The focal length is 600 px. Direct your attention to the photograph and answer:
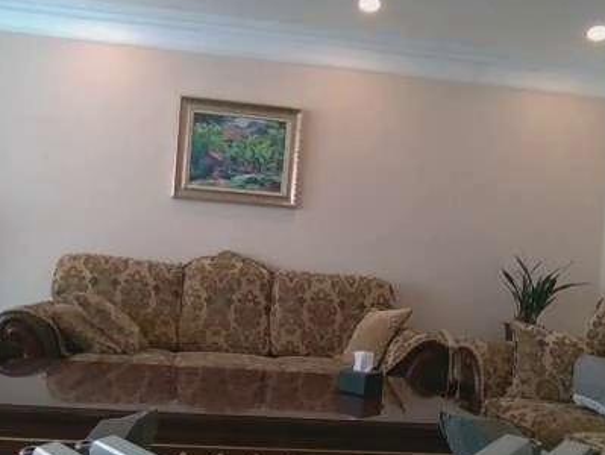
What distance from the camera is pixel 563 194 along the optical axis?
4.201m

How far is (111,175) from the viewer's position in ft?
12.168

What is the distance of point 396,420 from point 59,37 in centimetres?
316.8

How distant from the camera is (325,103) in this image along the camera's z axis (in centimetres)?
396.8

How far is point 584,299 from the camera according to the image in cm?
417.8

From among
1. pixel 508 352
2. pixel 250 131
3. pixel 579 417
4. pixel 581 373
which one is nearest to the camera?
pixel 579 417

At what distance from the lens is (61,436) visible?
5.338 ft

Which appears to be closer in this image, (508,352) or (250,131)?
(508,352)

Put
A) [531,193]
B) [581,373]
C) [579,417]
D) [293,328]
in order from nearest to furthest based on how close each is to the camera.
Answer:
[579,417] → [581,373] → [293,328] → [531,193]

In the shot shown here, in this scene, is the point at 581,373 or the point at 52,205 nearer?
the point at 581,373

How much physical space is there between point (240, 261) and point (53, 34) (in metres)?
1.822

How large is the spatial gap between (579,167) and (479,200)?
0.776 metres

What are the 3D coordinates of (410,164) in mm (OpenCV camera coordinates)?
(707, -408, 4031)

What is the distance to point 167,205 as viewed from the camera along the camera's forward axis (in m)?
3.756

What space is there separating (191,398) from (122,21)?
275.8 cm

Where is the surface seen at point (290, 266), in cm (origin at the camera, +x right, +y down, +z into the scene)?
(-8.2, 25.6, 385.5)

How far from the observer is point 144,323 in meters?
3.327

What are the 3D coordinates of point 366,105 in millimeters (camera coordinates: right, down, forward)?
(412, -791, 4013)

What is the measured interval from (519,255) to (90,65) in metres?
3.061

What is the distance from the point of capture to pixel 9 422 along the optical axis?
1592 mm

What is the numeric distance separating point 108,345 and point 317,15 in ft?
7.770

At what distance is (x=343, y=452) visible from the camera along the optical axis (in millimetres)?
1754

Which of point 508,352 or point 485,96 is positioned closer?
point 508,352
